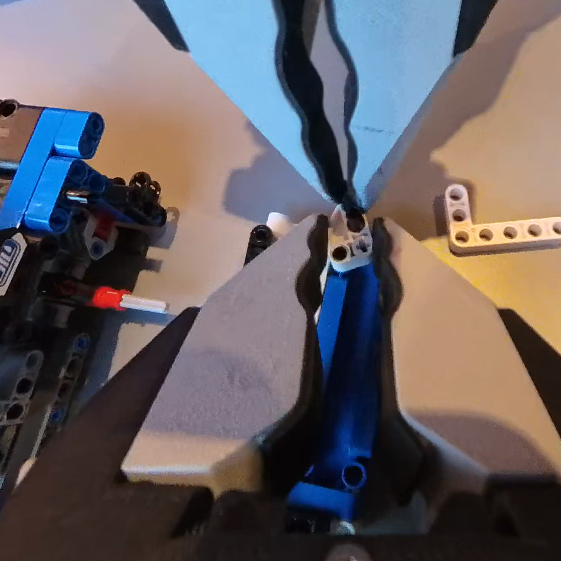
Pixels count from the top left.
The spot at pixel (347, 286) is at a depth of 14.5 cm.
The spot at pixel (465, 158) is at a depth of 15.5 cm.
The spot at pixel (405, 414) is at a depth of 7.0 cm.
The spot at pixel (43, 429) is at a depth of 16.0 cm.
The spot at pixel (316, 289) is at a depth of 10.7 cm.
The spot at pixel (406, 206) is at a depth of 15.7 cm.
